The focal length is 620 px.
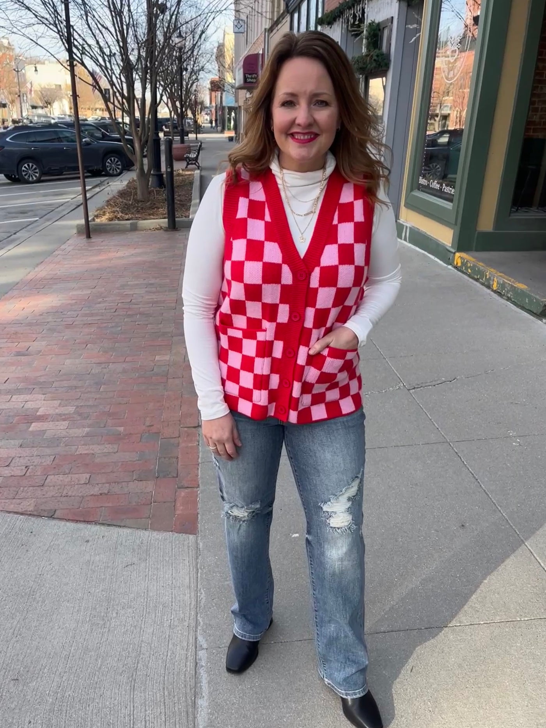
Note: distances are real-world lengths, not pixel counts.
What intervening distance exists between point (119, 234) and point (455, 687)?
9.92 m

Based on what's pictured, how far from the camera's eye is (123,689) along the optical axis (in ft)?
6.91

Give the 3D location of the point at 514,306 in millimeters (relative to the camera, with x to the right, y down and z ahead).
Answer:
(2161, -516, 5539)

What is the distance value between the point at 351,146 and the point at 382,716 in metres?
1.76

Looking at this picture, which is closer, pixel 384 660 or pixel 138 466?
pixel 384 660

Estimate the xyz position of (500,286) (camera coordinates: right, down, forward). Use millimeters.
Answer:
(2115, -718, 5754)

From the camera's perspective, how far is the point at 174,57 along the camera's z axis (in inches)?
757

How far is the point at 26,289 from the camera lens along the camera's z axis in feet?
24.3

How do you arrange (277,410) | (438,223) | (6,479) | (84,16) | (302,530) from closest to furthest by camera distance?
(277,410) → (302,530) → (6,479) → (438,223) → (84,16)

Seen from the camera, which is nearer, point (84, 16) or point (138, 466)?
point (138, 466)

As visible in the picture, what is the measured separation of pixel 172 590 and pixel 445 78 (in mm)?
6808

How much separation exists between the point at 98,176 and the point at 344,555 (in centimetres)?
2040

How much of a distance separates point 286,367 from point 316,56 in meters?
0.82

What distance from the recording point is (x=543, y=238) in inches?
268

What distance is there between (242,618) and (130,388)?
2.70 meters

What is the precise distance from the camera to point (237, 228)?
65.1 inches

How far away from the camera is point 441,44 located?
736 cm

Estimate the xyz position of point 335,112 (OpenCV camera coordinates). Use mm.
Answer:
(169, -674, 1660)

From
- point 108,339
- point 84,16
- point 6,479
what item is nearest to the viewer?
point 6,479

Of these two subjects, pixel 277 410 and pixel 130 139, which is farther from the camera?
pixel 130 139

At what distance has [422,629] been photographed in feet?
7.61

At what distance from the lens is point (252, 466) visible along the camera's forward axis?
6.14ft

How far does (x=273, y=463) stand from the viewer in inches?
75.7
